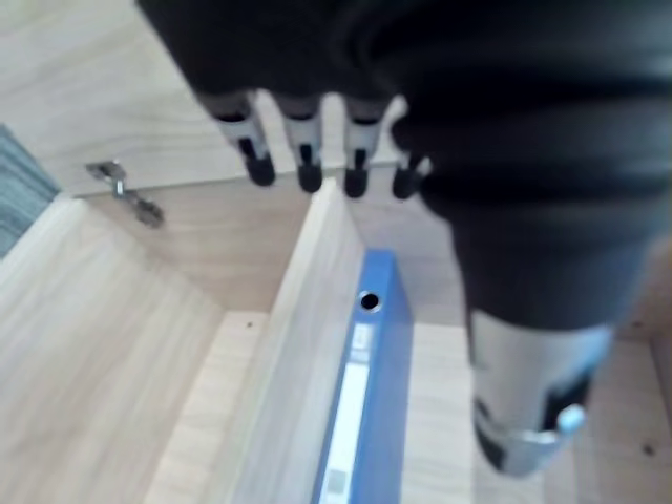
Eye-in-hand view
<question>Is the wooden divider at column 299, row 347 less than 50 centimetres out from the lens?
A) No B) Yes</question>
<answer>B</answer>
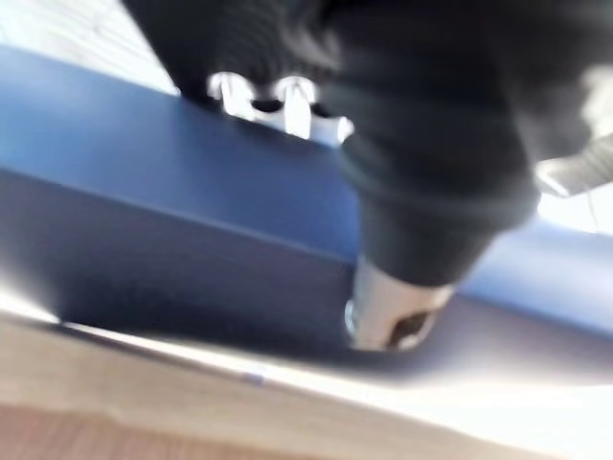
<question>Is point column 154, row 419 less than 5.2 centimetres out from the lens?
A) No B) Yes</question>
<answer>A</answer>
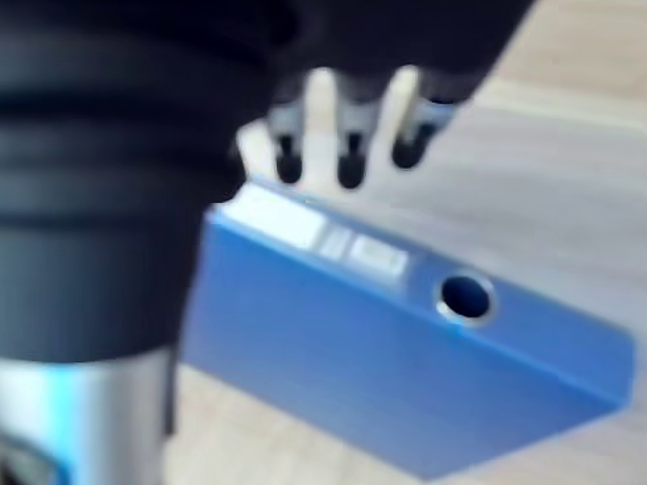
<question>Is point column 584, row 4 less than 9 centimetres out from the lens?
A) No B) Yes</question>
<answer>A</answer>
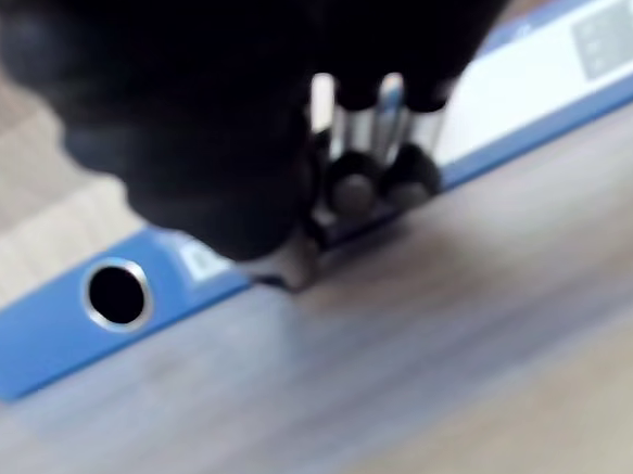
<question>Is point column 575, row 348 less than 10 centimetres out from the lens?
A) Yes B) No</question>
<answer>A</answer>
